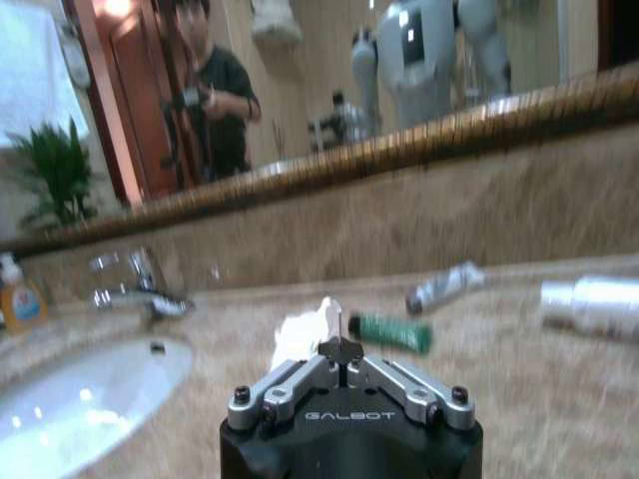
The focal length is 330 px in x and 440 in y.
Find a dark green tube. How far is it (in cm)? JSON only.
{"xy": [391, 331], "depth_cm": 38.9}
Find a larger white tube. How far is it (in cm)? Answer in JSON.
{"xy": [590, 303], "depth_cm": 31.6}
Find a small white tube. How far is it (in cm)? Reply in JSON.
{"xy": [443, 286], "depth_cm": 44.3}
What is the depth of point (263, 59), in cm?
230.2
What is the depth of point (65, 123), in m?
1.42
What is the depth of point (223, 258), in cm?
69.4
